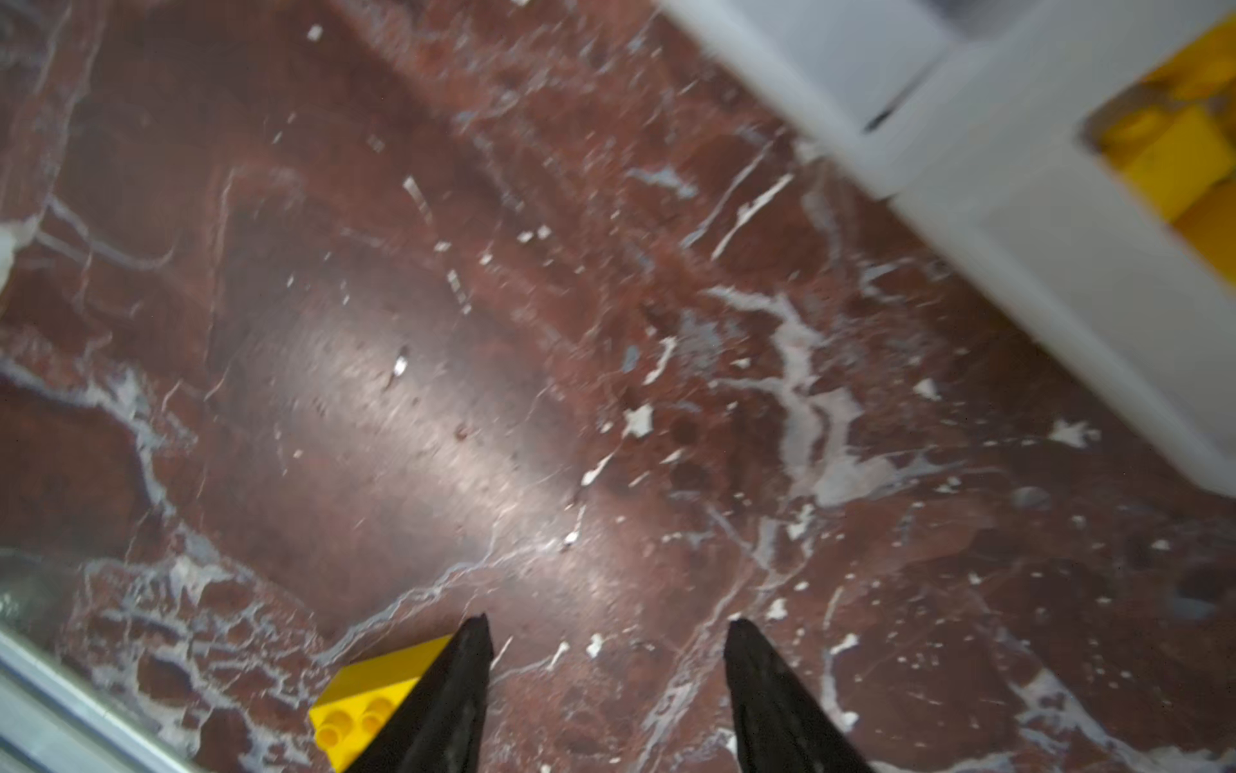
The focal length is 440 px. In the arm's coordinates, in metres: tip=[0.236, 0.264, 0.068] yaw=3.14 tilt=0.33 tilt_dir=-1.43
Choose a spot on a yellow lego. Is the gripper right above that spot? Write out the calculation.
Yellow lego: at (367, 690)
Spot straight below the gripper: (606, 516)
Error right in the picture ≈ -0.080 m
Error up in the picture ≈ -0.051 m
Picture right, in the arm's axes = (cos(yaw), sin(yaw)) = (cos(3.14), sin(3.14)) = (-1.000, 0.002)
Picture up, in the arm's axes = (-sin(yaw), cos(yaw)) = (-0.002, -1.000)
Move = error right × picture right + error up × picture up = -0.080 × (-1.000, 0.002) + (-0.051) × (-0.002, -1.000) = (0.080, 0.051) m
Goal = tip + move = (0.236, 0.264) + (0.080, 0.051) = (0.316, 0.315) m
Length of the move = √(0.080² + 0.051²) = 0.095 m
Lined up (within 0.02 m)? 0.095 ≥ 0.02, so no
